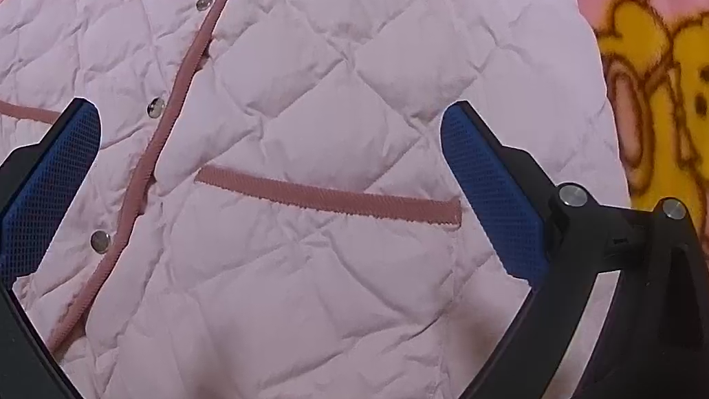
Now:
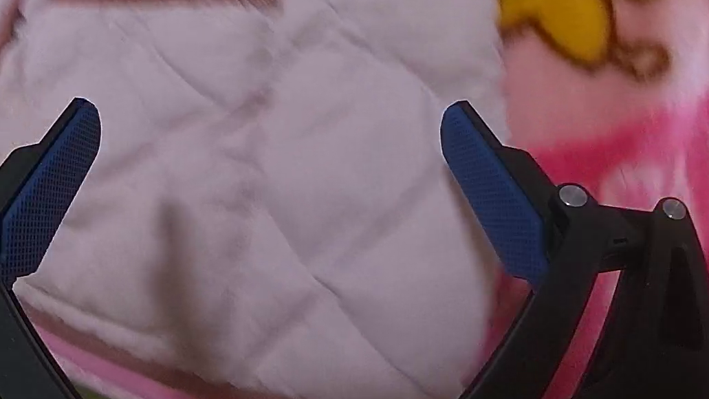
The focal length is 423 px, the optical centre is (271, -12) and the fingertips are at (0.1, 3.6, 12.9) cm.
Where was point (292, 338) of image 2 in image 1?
out of view
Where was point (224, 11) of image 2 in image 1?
[409, 228]
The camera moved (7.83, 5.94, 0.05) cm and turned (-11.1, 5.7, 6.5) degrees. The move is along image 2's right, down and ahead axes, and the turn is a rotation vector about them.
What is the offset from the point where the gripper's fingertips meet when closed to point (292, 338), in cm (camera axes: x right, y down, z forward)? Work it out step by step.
Same point in image 1: out of view, so can't triangulate
Depth ~ 9.8 cm
Right of the camera ~ 0.7 cm
Down from the camera ~ 11.0 cm
From the fingertips = (right, down, depth) - fingertips = (0.7, 11.0, 9.8) - (0.1, 3.6, 12.9) = (0.6, 7.4, -3.1) cm
Between the fingers? no
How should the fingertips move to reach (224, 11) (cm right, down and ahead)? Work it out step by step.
Same point in image 1: (409, 228)
Lens distortion: too large to triangulate
Depth ~ 19.1 cm
Right of the camera = (x - centre x) * depth / focal length = (224 - 271) * 19.1 / 423 = -2.1 cm
Down from the camera = (y - centre y) * depth / focal length = (11 - (-12)) * 19.1 / 423 = 1.0 cm
From the fingertips = (right, down, depth) - fingertips = (-2.1, 1.0, 19.1) - (0.1, 3.6, 12.9) = (-2.2, -2.6, 6.2) cm
Between the fingers? no
